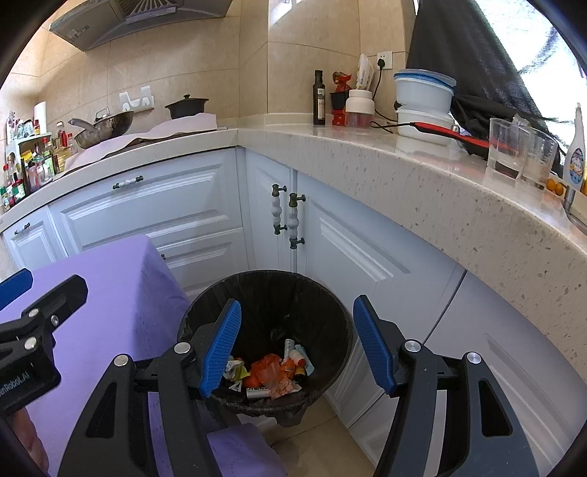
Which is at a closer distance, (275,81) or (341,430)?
(341,430)

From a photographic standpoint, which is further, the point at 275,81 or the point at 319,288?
the point at 275,81

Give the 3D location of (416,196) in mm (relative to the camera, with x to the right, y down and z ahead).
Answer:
(94, -39, 155)

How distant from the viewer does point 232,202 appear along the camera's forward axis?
0.792m

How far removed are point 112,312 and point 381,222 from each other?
1.228ft

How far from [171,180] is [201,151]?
13.9 cm

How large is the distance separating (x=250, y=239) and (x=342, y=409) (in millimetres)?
701

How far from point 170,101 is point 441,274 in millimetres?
1338

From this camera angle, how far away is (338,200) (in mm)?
312

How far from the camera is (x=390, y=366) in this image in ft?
0.222

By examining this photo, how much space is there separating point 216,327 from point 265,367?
1.192ft

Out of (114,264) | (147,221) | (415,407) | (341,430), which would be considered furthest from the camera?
(147,221)

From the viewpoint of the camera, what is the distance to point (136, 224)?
2.136 feet

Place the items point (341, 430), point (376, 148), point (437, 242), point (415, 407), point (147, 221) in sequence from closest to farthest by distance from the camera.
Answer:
point (415, 407) → point (437, 242) → point (376, 148) → point (341, 430) → point (147, 221)

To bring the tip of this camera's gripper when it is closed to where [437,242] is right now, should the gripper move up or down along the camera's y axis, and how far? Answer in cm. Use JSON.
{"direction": "up", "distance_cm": 4.0}

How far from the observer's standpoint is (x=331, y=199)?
329mm

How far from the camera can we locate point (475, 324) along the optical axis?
0.149 m

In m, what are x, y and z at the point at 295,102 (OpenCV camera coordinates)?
(-0.005, -0.558, 0.745)

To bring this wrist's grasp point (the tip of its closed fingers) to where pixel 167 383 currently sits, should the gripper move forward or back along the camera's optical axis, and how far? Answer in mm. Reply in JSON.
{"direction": "back", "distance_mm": 76}

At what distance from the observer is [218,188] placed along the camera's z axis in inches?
29.14

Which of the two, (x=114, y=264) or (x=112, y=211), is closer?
(x=114, y=264)

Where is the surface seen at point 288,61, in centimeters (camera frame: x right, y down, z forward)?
(-3.3, -69.9, 63.7)

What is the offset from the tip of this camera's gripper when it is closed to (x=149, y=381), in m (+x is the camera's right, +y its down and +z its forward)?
(-0.055, 0.013, -0.071)

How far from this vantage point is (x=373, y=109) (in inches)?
26.06

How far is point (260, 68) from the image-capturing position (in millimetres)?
684

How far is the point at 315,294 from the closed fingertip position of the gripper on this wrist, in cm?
28.3

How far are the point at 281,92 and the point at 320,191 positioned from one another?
2.007 feet
